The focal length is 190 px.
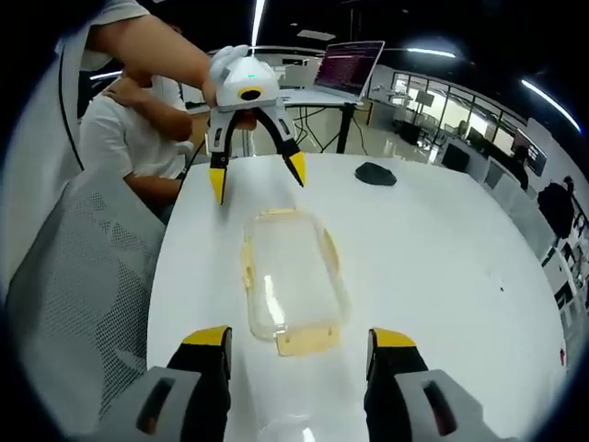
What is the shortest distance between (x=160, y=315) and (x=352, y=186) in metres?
0.402

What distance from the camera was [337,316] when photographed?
19.7 centimetres

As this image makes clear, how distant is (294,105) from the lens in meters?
0.426

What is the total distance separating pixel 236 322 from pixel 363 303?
145 millimetres

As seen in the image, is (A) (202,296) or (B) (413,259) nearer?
(A) (202,296)

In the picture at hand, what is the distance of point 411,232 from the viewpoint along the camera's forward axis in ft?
0.993

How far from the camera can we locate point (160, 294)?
191mm

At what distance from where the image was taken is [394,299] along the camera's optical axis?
21.2 cm

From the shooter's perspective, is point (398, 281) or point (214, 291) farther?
point (398, 281)

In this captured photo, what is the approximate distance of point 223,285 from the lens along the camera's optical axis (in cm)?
21.2

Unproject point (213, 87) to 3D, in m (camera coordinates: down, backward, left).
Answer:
(-0.209, -0.200, 0.116)

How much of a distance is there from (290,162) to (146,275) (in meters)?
0.262

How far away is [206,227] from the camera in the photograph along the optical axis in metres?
0.275

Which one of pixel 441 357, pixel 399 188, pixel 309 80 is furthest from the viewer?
pixel 309 80

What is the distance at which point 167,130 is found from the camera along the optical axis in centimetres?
46.7

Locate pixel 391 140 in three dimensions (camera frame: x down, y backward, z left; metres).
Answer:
(-1.956, -3.337, -1.998)

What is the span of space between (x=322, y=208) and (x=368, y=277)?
0.143m

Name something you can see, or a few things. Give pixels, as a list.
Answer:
- open laptop (346, 69)
